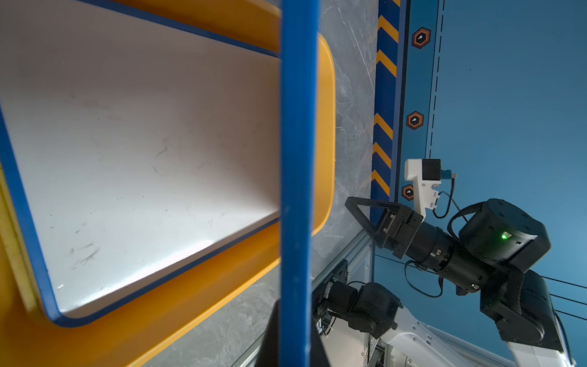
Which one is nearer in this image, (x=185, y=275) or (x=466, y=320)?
(x=185, y=275)

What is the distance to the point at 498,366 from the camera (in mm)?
619

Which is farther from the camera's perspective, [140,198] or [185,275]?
[185,275]

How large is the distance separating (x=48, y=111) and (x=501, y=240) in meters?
0.456

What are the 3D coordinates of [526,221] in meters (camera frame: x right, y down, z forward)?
(0.297, 0.045, 0.296)

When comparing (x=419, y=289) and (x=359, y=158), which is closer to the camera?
(x=359, y=158)

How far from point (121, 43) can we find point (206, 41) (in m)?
0.078

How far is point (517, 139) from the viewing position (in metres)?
0.524

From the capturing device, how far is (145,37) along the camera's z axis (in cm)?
18.9

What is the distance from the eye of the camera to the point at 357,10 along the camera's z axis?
1.641ft

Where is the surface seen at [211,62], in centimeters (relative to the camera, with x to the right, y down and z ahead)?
(-8.6, -11.8, 23.9)

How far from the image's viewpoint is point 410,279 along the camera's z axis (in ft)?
2.443

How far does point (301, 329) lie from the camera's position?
5.6 cm

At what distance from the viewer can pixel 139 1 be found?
176 millimetres

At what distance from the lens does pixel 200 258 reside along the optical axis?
0.265 meters

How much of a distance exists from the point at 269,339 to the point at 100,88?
0.681ft

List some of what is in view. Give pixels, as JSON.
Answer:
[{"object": "whiteboard", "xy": [298, 156]}]

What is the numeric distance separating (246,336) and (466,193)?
0.609m
